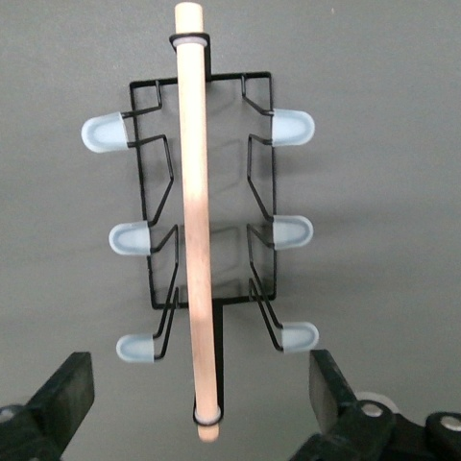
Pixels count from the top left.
Does the TCP fall short of the light wooden rod handle @ (196, 221) after 0.063 metres along its heading?
no
how much to move the arm left or right and up or down so it lines up with the light wooden rod handle @ (196, 221)
(Unit: meters)
0.006 metres to the left, 0.066 metres up
